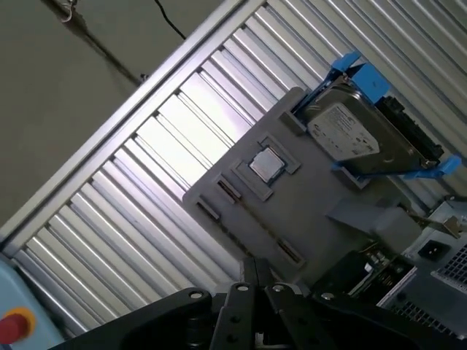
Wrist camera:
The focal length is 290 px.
[request] Quick one: the square silver processor located at <266, 164> narrower than 2cm? (yes/no)
[reply] No
[request] Seen from the wrist camera, is moving the red button located at <13, 326> toward the square silver processor located at <266, 164> a move to the right or to the left?
[reply] Right
[request] Direction in the image for moving the square silver processor located at <266, 164> to the red button located at <13, 326>? Answer up or down.
[reply] Down
